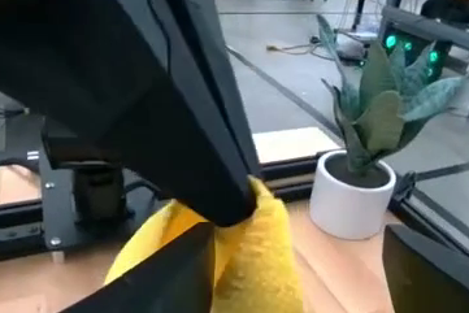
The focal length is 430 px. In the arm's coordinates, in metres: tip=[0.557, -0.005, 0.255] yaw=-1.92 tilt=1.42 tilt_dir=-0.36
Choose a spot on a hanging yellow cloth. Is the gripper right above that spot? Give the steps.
Hanging yellow cloth: pixel (250, 292)
Spot straight below the gripper: (294, 246)
Error right in the picture ≈ -0.011 m
Error up in the picture ≈ -0.014 m
Picture right, in the arm's axes = (cos(yaw), sin(yaw)) = (cos(-1.92), sin(-1.92)) = (-0.342, -0.940)
Picture up, in the arm's axes = (-sin(yaw), cos(yaw)) = (0.940, -0.342)
Move = error right × picture right + error up × picture up = -0.011 × (-0.342, -0.940) + (-0.014) × (0.940, -0.342) = (-0.009, 0.015) m
Target = tip + move = (0.557, -0.005) + (-0.009, 0.015) = (0.548, 0.010) m
Length of the move = √((-0.009)² + 0.015²) = 0.017 m
Lined up (within 0.02 m)? 0.017 < 0.02, so yes
